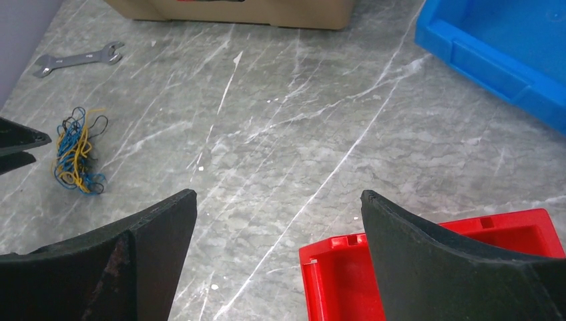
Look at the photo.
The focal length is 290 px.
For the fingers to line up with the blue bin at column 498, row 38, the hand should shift 0.224 metres to the right.
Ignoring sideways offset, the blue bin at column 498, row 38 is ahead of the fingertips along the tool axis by 0.208 metres.
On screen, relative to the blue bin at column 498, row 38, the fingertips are lower.
